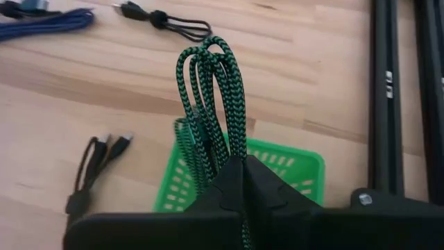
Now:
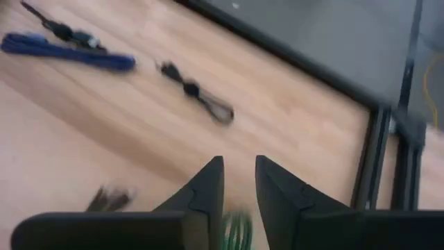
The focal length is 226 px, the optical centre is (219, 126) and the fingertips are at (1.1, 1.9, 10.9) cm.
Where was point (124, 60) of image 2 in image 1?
[79, 15]
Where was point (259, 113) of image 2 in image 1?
[239, 21]
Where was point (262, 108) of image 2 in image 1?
[241, 16]
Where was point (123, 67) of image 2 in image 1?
[84, 24]
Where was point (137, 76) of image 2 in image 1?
[102, 28]
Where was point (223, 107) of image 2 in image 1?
[198, 29]
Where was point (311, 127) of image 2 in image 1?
[303, 17]
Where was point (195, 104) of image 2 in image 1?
[170, 35]
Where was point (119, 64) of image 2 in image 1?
[79, 22]
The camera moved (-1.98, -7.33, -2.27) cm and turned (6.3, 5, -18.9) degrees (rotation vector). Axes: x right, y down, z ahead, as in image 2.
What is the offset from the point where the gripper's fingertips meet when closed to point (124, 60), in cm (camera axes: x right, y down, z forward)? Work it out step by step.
Same point in image 1: (79, 15)
Lens distortion: small
Corrected for the turn = (79, 15) rotated by (-6.3, -5, 18.9) degrees = (100, -2)
Disparity in y = -2 - 60 = -62 px
Pixels from centre = -2 - 126 = -128 px
Depth = (focal length · move down - pixels from centre · move ahead) / disparity = (226 · (-7.33) - (-128) · (-2.27)) / (-62) = (-1656.58 - 290.56) / (-62) = -1947.14 / (-62) = 31.4 cm
Right of the camera ≈ -13.4 cm
Down from the camera ≈ -9.2 cm
From the fingertips = (right, down, depth) - fingertips = (-13.4, -9.2, 31.4) - (1.1, 1.9, 10.9) = (-14.5, -11.1, 20.5) cm
Would the fingertips close on that exact spot? no
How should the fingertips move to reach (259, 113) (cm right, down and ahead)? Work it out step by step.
Same point in image 1: (239, 21)
Lens distortion: small
Corrected for the turn = (239, 21) rotated by (-6.3, -5, 18.9) degrees = (246, 59)
Disparity in y = 59 - 113 = -54 px
Pixels from centre = 59 - 126 = -67 px
Depth = (focal length · move down - pixels from centre · move ahead) / disparity = (226 · (-7.33) - (-67) · (-2.27)) / (-54) = (-1656.58 - 152.09) / (-54) = -1808.67 / (-54) = 33.5 cm
Right of the camera = (x - centre x) · depth / focal length = (259 - 219) · 33.5 / 226 = 5.9 cm
Down from the camera = (y - centre y) · depth / focal length = (113 - 126) · 33.5 / 226 = -1.9 cm
From the fingertips = (right, down, depth) - fingertips = (5.9, -1.9, 33.5) - (1.1, 1.9, 10.9) = (4.8, -3.8, 22.6) cm
Would the fingertips close on that exact spot? no
